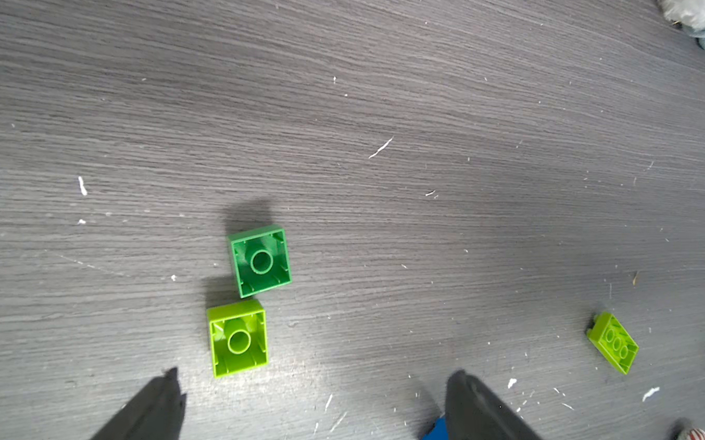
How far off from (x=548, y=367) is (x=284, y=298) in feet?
0.92

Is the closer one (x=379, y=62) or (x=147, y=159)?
(x=147, y=159)

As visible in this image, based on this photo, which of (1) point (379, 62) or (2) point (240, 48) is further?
(1) point (379, 62)

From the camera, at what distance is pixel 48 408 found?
171 millimetres

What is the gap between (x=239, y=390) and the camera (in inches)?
8.76

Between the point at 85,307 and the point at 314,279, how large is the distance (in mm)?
136

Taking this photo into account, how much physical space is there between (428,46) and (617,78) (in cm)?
23.5

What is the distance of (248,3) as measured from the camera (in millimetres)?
199

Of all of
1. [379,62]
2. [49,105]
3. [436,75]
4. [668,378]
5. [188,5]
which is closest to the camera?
[49,105]

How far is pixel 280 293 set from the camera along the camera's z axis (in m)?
0.23

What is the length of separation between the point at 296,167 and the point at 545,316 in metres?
0.28

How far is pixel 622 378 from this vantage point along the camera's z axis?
43.1cm

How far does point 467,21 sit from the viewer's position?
282 mm

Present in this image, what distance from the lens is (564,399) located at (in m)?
0.39

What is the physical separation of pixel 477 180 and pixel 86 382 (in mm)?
300

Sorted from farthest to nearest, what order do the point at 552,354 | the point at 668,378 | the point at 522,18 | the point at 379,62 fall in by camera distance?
the point at 668,378 → the point at 552,354 → the point at 522,18 → the point at 379,62

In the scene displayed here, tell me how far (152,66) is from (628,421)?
1.872 ft

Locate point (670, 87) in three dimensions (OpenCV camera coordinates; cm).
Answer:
(34.6, -13.9, 43.0)

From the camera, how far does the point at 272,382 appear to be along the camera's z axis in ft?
0.76

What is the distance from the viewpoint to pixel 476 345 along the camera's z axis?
12.61 inches

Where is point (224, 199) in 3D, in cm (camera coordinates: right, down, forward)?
(-7.9, -1.2, 20.5)

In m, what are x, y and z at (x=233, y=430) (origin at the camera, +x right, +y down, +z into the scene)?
(-0.078, 0.127, 0.223)

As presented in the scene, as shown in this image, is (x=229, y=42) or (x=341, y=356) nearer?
(x=229, y=42)
